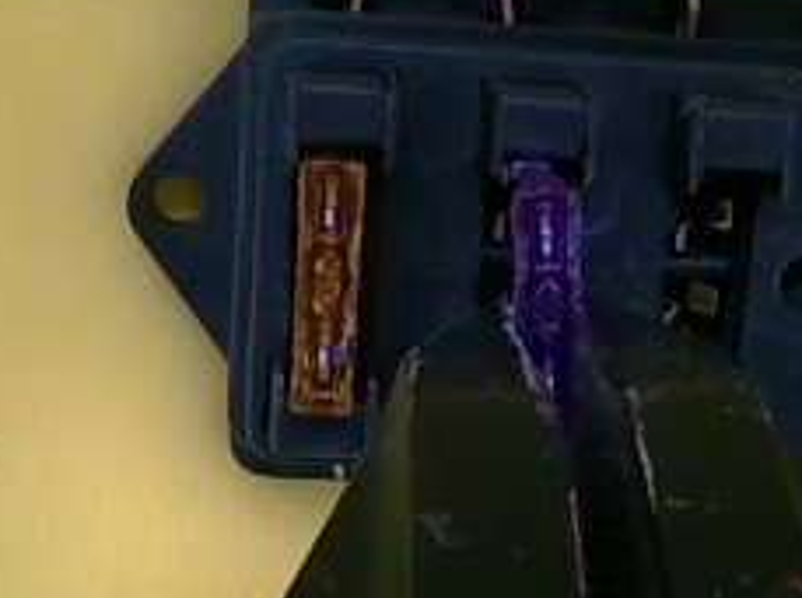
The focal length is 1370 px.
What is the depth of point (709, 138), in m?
0.11
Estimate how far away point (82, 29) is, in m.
0.12
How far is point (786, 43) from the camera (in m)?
0.12
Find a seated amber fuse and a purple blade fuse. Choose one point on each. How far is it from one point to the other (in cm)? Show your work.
Seated amber fuse: at (334, 183), depth ≈ 10.7 cm
Purple blade fuse: at (544, 201), depth ≈ 10.8 cm
Difference across the image ≈ 1.7 cm
Depth difference = 10.8 - 10.7 = 0.1 cm
Straight-line distance = √(difference across the image² + depth difference²) = √(1.7² + 0.1²) = 1.7 cm
